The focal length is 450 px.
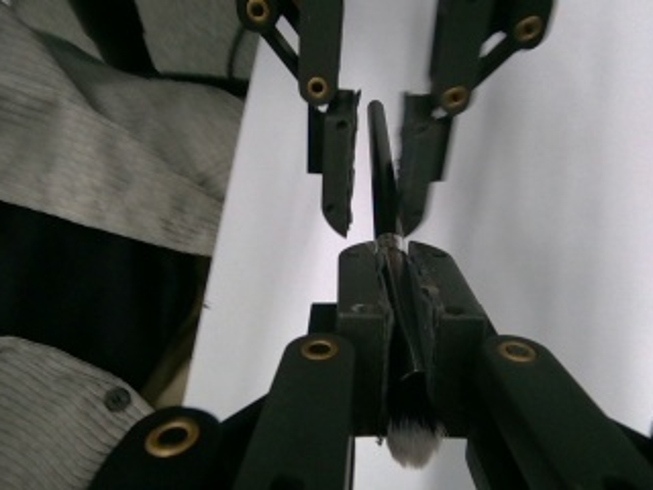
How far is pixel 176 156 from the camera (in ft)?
1.101

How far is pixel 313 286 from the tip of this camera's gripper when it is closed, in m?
0.114

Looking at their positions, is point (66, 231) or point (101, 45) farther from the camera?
point (101, 45)

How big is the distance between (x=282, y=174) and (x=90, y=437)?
7.88 inches

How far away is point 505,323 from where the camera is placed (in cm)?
21.5

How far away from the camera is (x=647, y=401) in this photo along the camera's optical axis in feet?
0.668

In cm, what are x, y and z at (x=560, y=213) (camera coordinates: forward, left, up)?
(22.6, -12.2, 1.7)

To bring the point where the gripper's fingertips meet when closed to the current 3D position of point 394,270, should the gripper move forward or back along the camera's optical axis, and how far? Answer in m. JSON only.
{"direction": "back", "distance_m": 0.019}

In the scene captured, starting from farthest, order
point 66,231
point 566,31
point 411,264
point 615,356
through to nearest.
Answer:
point 66,231, point 566,31, point 615,356, point 411,264

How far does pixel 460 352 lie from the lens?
7.1 centimetres

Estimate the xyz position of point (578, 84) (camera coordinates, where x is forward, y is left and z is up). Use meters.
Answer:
(0.241, -0.141, 0.090)

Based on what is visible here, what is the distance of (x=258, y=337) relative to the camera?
220mm

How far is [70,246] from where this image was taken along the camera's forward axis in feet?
0.893

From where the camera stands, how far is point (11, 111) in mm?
247

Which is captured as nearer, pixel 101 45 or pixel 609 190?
pixel 609 190

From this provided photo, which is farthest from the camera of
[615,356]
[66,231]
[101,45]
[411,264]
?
[101,45]

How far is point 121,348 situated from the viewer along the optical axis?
11.08 inches

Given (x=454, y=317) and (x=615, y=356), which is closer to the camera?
(x=454, y=317)

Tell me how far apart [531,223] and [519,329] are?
0.181ft

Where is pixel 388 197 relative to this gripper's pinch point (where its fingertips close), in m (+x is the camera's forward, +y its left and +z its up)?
(0.015, -0.004, 0.020)

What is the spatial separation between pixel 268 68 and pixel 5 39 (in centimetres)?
15.5

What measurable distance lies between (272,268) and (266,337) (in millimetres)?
35

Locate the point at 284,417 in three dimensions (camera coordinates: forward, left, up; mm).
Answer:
(56, 5, -22)

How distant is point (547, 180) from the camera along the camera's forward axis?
0.230 meters

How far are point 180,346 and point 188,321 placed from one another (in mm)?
17

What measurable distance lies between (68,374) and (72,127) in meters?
0.147

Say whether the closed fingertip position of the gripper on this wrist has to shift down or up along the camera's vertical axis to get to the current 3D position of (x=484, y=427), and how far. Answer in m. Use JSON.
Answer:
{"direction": "down", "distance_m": 0.022}
